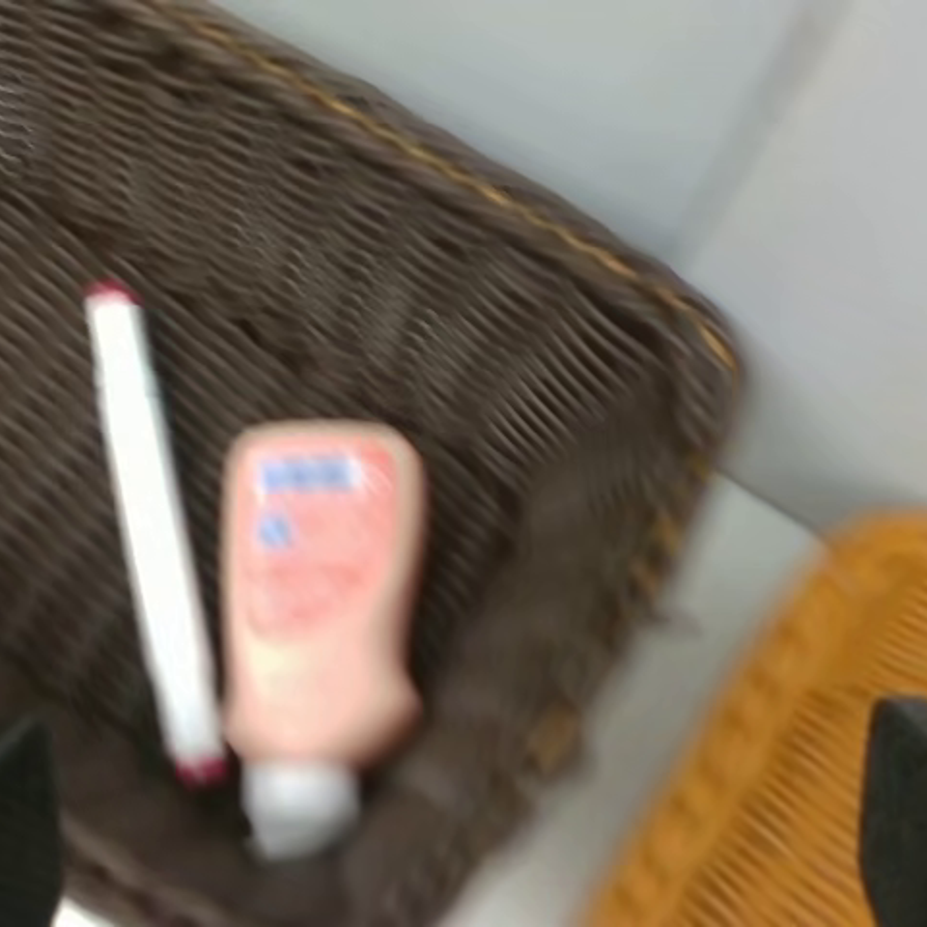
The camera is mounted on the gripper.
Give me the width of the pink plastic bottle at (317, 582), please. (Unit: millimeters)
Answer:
49 millimeters
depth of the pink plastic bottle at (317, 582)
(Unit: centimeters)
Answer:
30.4 centimeters
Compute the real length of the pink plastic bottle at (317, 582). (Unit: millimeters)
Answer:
110 millimeters
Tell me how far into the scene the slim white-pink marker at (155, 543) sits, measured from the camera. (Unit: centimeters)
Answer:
33.1 centimeters
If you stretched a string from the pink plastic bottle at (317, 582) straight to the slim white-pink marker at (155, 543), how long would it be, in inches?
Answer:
2.2 inches
